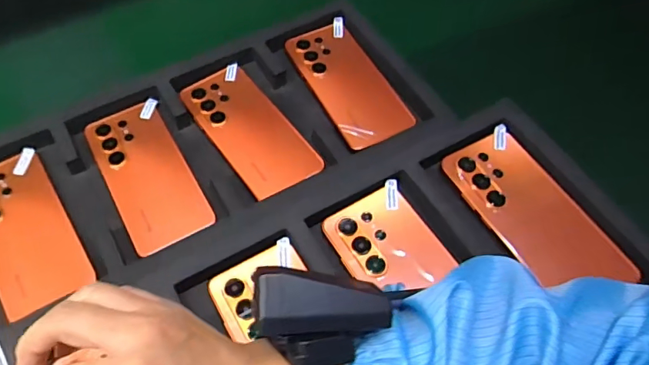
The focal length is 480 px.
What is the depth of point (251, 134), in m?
0.49
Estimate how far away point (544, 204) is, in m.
0.41
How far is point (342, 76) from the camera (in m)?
0.52
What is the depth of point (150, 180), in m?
0.47
